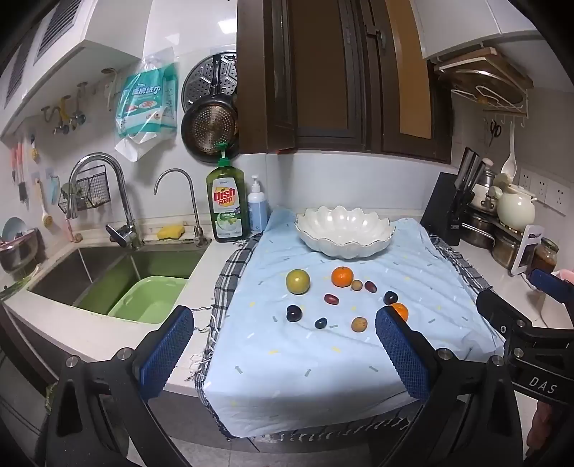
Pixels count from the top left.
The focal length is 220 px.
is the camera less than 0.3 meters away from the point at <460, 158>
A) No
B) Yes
A)
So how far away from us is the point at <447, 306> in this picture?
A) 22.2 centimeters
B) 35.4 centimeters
B)
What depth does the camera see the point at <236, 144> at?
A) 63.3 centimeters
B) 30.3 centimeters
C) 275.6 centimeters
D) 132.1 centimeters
A)
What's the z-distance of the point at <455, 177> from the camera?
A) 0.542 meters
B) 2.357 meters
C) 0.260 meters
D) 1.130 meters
A)
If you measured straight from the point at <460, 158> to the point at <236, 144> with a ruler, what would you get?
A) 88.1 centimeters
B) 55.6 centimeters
A)
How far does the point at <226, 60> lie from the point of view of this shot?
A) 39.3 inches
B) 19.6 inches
B)
